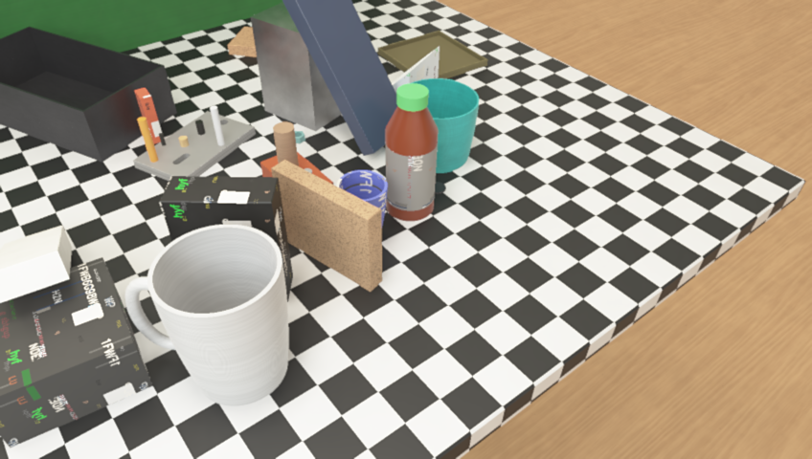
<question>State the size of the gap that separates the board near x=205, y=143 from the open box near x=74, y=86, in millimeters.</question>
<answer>42 millimeters</answer>
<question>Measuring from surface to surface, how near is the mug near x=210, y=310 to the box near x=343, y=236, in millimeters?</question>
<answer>86 millimeters</answer>
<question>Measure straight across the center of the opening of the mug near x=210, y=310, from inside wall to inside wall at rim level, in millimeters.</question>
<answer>86 millimeters</answer>
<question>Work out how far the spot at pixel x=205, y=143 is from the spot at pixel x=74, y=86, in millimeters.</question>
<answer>267 millimeters</answer>
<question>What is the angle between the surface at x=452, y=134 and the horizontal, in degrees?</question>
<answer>87°</answer>
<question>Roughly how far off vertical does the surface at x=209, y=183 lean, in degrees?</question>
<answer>90°</answer>
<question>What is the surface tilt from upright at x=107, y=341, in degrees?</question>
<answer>90°</answer>
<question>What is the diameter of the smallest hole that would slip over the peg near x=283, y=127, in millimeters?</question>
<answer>21 millimeters</answer>
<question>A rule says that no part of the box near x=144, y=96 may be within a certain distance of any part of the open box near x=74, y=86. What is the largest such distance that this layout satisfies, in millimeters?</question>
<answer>7 millimeters</answer>
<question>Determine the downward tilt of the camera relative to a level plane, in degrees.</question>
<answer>42°</answer>
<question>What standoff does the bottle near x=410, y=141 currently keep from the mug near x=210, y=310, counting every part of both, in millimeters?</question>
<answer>185 millimeters</answer>
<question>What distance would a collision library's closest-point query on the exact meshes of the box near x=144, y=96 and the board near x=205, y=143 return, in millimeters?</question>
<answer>11 millimeters</answer>
